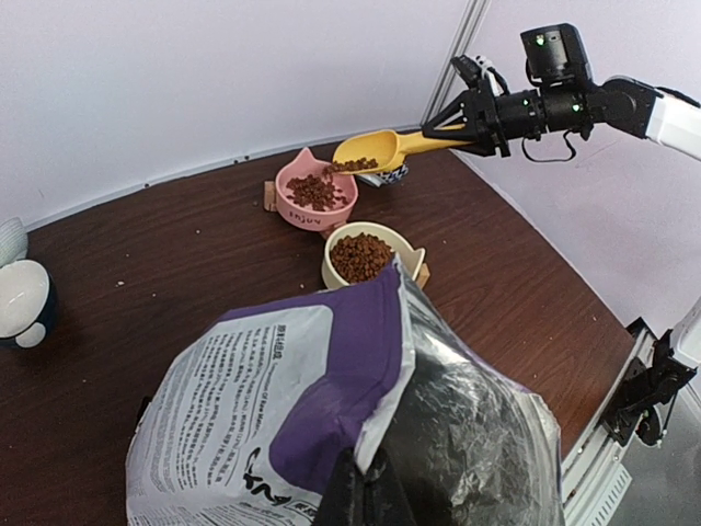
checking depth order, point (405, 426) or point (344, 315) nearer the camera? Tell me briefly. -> Point (405, 426) is in front.
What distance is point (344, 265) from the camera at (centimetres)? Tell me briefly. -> Estimated at 48.7 cm.
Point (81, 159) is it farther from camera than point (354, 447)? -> yes
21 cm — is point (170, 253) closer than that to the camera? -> no
